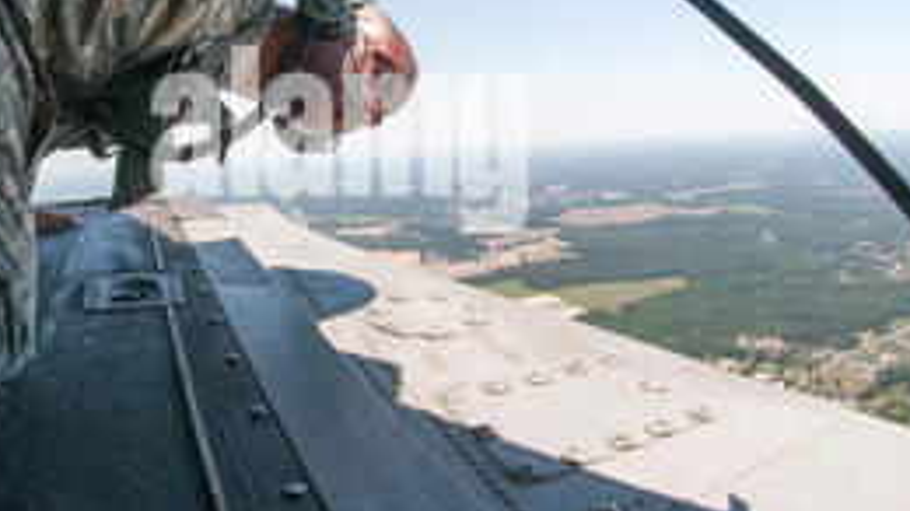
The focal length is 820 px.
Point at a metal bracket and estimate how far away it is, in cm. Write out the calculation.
Location: (131, 292)
Edges: (85, 295), (180, 288)
Size in pixels = √((180 - 85)² + (295 - 288)²) = 95 px
True size ≈ 11.0 cm
Depth = focal length · true size / size in pixels = 820 · 11.0 / 95 = 94.9 cm
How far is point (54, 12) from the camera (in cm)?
72.5
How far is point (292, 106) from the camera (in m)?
0.943
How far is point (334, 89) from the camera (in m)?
0.935
